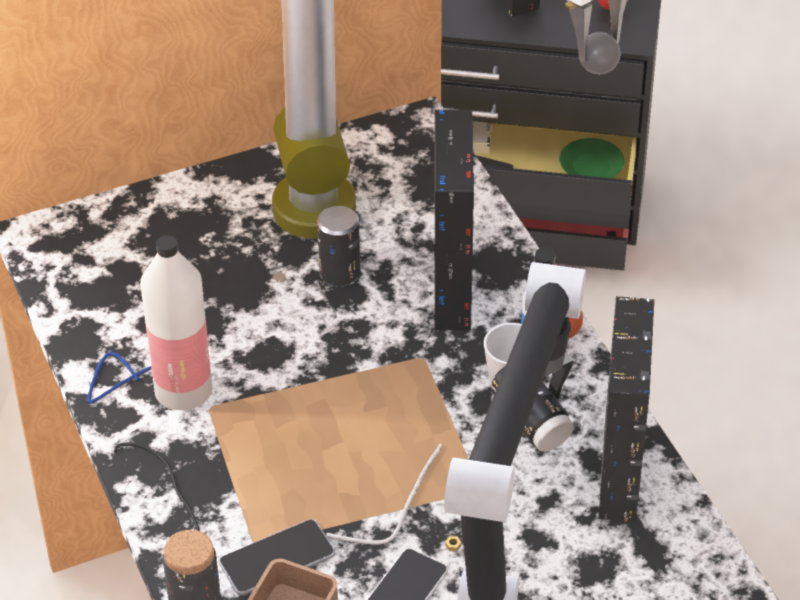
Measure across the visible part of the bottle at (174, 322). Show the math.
Physical size ≈ 8.6 cm
Endpoints: (146, 326), (205, 319)
Apparent size = √((205 − 146)² + (326 − 319)²) = 59 px
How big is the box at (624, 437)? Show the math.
Physical size ≈ 32.7 cm
Endpoints: (617, 520), (636, 298)
Apparent size = √((636 − 617)² + (520 − 298)²) = 223 px
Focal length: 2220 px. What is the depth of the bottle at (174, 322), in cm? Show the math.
Distance from the camera = focal length × physical size ÷ apparent size = 2220 × 8.6 ÷ 59 = 323.6 cm
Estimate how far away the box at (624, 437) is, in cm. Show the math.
Distance from the camera = focal length × physical size ÷ apparent size = 2220 × 32.7 ÷ 223 = 325.5 cm
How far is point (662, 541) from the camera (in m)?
3.171
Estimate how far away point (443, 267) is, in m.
3.366
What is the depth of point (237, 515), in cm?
321.1
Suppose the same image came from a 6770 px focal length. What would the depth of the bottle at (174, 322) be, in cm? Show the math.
Distance from the camera = focal length × physical size ÷ apparent size = 6770 × 8.6 ÷ 59 = 986.8 cm
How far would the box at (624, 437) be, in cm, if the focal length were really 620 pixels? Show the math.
Distance from the camera = focal length × physical size ÷ apparent size = 620 × 32.7 ÷ 223 = 90.9 cm
